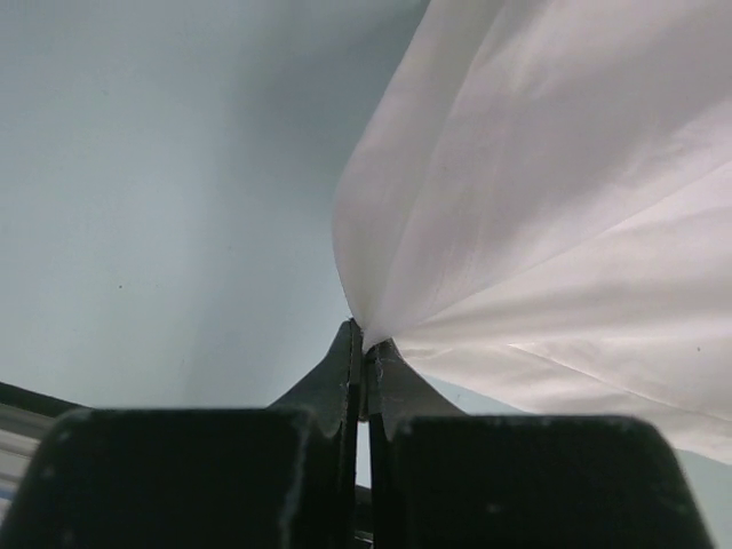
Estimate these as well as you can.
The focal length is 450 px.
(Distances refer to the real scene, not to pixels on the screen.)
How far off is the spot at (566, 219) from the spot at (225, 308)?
Approximately 19.3 centimetres

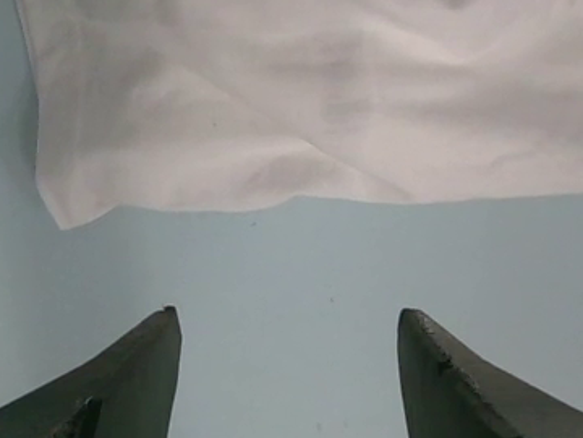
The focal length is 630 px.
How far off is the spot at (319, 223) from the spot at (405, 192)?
Approximately 4.2 centimetres

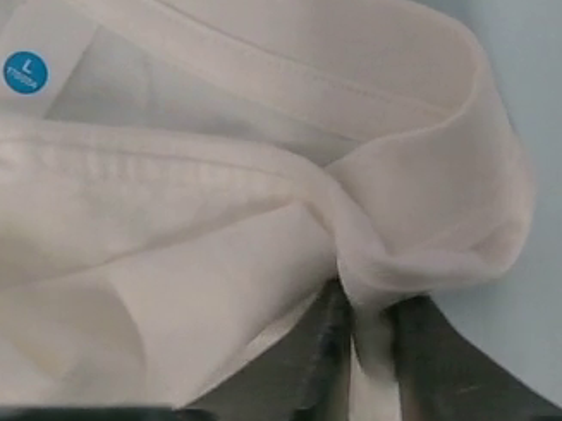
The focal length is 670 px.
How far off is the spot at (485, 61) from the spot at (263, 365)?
Approximately 7.1 centimetres

